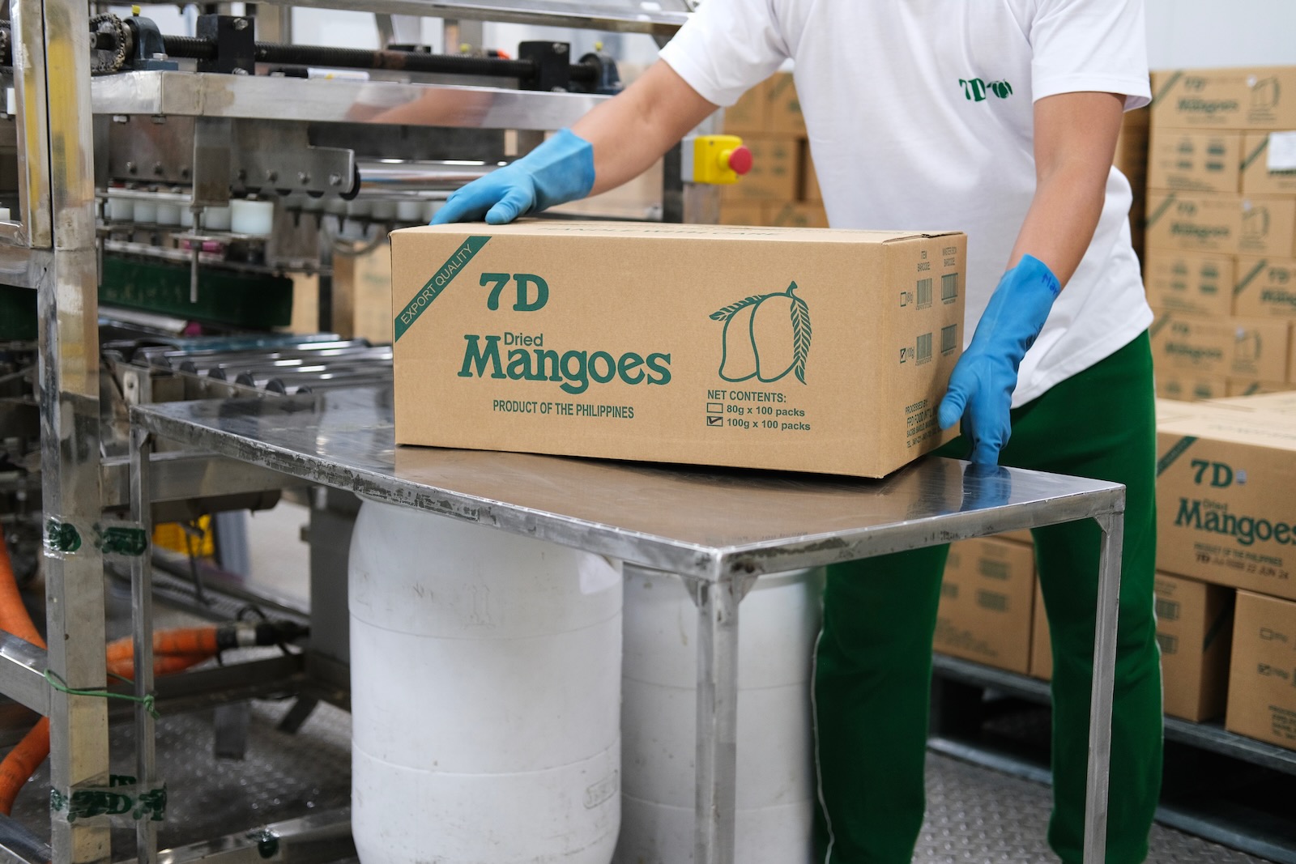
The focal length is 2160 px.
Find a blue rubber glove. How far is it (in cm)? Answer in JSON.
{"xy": [999, 356], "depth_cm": 229.3}
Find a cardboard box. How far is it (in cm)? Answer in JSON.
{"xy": [675, 341], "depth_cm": 221.0}
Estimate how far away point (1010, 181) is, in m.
2.583
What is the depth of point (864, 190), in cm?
265.7
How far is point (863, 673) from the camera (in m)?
2.684
